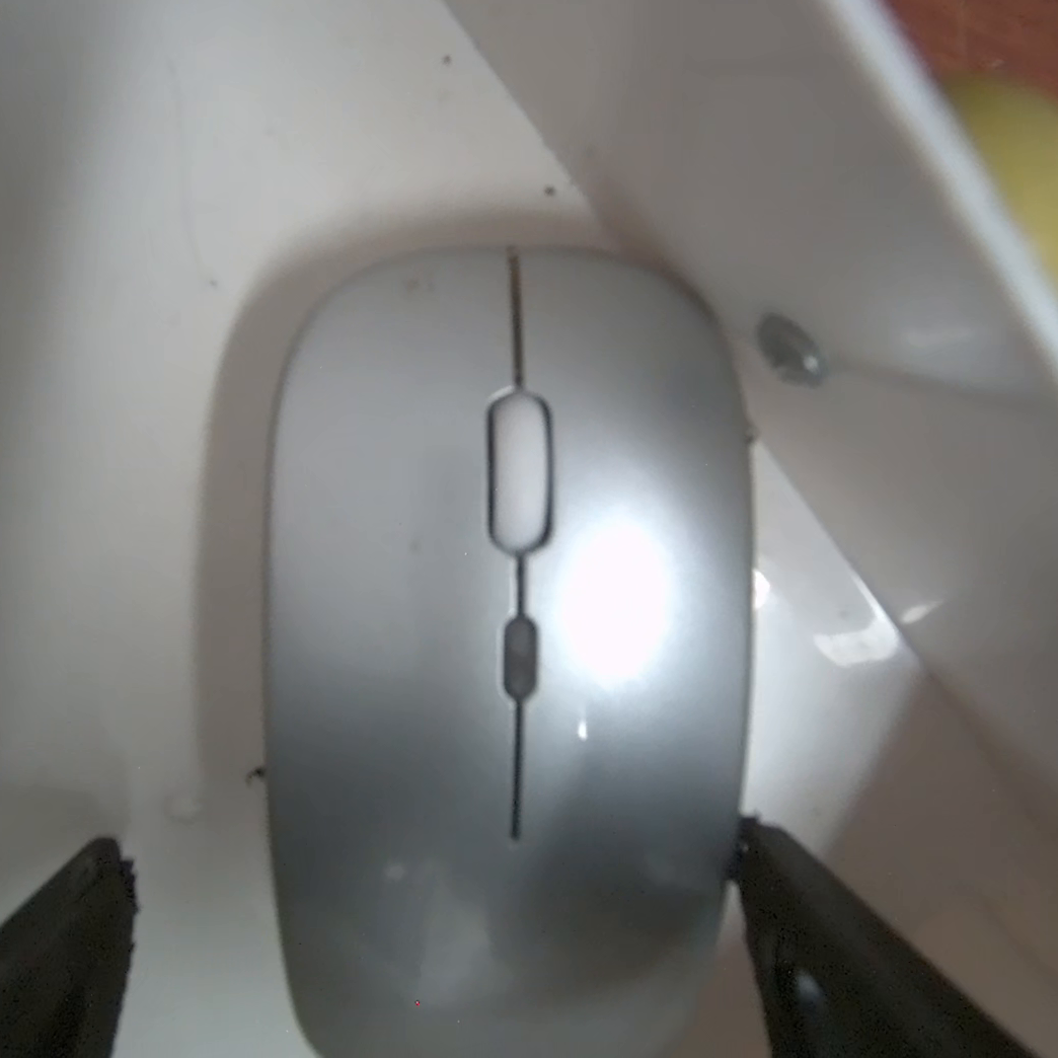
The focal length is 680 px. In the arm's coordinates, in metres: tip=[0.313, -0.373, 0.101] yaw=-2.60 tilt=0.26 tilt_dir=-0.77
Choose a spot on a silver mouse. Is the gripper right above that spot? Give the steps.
Silver mouse: at (509, 641)
Going straight down, the gripper lands at: (441, 853)
Offset right in the picture ≈ 0.009 m
Offset up in the picture ≈ 0.031 m
Picture right, in the arm's axes = (cos(yaw), sin(yaw)) = (cos(-2.60), sin(-2.60)) = (-0.857, -0.516)
Picture up, in the arm's axes = (-sin(yaw), cos(yaw)) = (0.516, -0.857)
Move = offset right × picture right + offset up × picture up = 0.009 × (-0.857, -0.516) + 0.031 × (0.516, -0.857) = (0.008, -0.031) m
Target = tip + move = (0.313, -0.373) + (0.008, -0.031) = (0.321, -0.404) m
Length of the move = √(0.008² + (-0.031)²) = 0.032 m
Lined up (within 0.02 m)? 0.032 ≥ 0.02, so no
